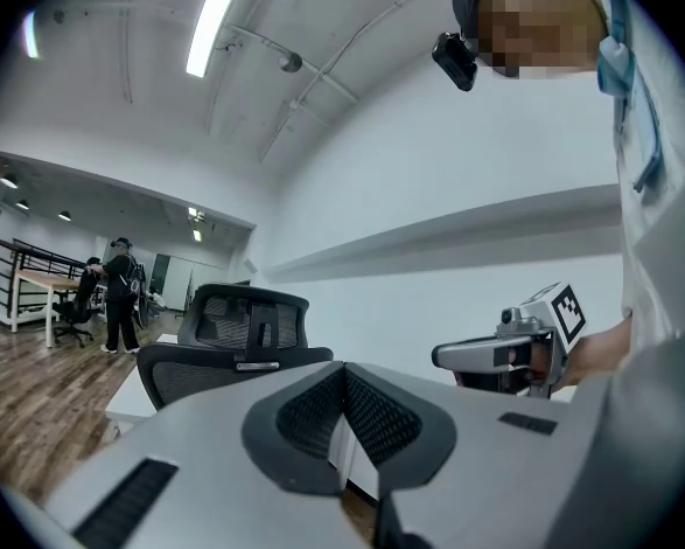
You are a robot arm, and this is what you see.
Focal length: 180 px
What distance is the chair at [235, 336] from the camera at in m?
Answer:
0.349 meters.
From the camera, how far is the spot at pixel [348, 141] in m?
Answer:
1.243 meters.
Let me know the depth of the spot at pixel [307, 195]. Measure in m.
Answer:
1.559 meters.
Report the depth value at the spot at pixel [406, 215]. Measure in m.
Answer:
0.691 meters.
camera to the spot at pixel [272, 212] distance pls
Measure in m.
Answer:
2.461 meters.
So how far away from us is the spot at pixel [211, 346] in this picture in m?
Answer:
0.320 meters.
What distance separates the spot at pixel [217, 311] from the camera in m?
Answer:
0.344 meters.
